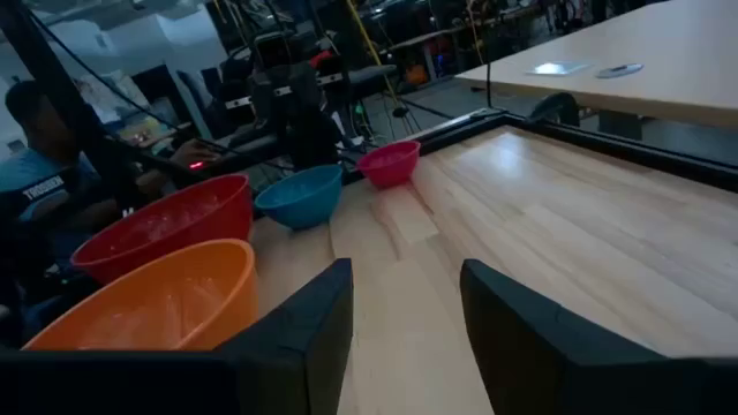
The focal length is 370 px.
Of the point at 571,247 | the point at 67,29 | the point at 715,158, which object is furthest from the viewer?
the point at 67,29

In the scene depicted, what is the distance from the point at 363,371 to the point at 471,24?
5.112 meters

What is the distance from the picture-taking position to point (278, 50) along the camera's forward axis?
55.6 centimetres

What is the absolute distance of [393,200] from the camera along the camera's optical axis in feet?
1.957

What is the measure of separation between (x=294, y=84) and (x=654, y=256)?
453 millimetres

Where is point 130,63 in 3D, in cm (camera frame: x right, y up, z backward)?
(-239.9, 144.1, -367.6)

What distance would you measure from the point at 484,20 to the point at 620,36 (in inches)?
153.60

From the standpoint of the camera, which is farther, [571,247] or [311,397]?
[571,247]

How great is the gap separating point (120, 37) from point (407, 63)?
10.495 feet

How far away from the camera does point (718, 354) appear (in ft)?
0.735

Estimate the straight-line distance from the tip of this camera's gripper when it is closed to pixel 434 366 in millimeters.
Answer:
207

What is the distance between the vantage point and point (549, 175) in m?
0.501

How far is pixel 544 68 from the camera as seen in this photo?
37.39 inches

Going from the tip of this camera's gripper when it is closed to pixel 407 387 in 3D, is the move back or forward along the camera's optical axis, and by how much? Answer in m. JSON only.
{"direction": "forward", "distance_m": 0.166}

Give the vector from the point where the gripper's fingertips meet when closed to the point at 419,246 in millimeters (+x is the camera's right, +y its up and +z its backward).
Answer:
(46, -26, -340)

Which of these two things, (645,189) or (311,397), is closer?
(311,397)

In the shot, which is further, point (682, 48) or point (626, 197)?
point (682, 48)

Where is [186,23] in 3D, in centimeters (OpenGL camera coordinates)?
(-191.7, 191.0, -381.5)

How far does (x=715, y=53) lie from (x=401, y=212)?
0.598 meters

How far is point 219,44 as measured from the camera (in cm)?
396.7

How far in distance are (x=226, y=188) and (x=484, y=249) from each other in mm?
381

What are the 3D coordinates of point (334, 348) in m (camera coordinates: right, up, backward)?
(-0.008, -0.030, -0.080)

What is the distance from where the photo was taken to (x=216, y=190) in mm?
564

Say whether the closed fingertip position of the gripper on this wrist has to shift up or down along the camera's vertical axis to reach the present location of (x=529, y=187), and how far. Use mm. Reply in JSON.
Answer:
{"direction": "up", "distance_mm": 47}

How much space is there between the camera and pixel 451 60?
483.0cm

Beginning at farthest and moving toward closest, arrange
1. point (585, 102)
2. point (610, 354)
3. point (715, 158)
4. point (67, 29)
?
point (67, 29)
point (585, 102)
point (715, 158)
point (610, 354)

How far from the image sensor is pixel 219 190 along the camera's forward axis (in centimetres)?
56.2
